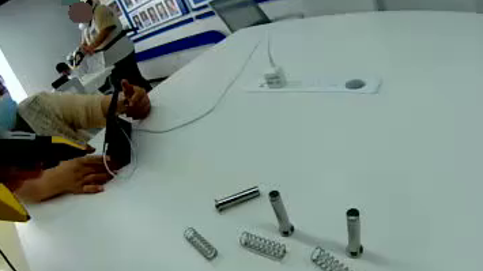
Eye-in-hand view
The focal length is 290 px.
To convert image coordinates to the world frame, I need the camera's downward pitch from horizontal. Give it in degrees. 30 deg
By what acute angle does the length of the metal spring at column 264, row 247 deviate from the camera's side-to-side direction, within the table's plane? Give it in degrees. 35 deg
